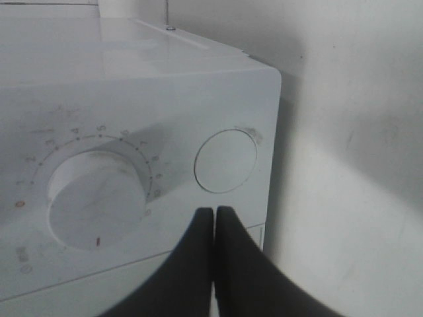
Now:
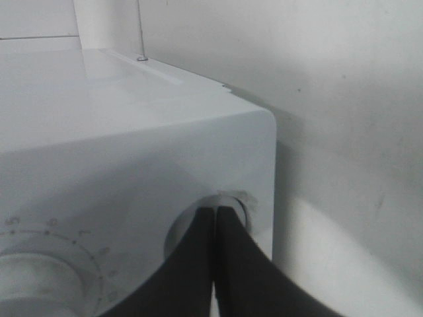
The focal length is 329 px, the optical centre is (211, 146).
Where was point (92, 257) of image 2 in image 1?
[147, 162]
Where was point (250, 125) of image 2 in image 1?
[262, 79]
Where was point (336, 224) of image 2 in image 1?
[320, 158]
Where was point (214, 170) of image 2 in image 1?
[233, 110]
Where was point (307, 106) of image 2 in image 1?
[305, 69]
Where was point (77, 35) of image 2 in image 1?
[96, 4]
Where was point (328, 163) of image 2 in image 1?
[318, 112]
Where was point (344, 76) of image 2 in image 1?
[333, 45]
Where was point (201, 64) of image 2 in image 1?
[222, 34]
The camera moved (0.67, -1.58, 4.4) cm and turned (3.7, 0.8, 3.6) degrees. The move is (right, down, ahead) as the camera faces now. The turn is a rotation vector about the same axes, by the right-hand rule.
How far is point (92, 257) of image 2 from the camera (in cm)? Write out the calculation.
Same point in image 1: (147, 162)
Lens distortion: small
With the camera's turn undone = (147, 162) rotated by (-3.7, -0.8, -3.6) degrees = (144, 188)
Parallax in y = 188 - 257 = -69 px
Pixels from centre = 188 - 146 = 42 px
Depth = (focal length · move down - pixels from centre · move ahead) / parallax = (329 · (-1.58) - 42 · 4.4) / (-69) = (-519.82 - 184.8) / (-69) = -704.62 / (-69) = 10.2 cm
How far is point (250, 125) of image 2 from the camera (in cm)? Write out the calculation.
Same point in image 1: (262, 79)
Lens distortion: small
With the camera's turn undone = (262, 79) rotated by (-3.7, -0.8, -3.6) degrees = (253, 98)
Parallax in y = 98 - 125 = -27 px
Pixels from centre = 98 - 146 = -48 px
Depth = (focal length · move down - pixels from centre · move ahead) / parallax = (329 · (-1.58) - (-48) · 4.4) / (-27) = (-519.82 - (-211.2)) / (-27) = -308.62 / (-27) = 11.4 cm
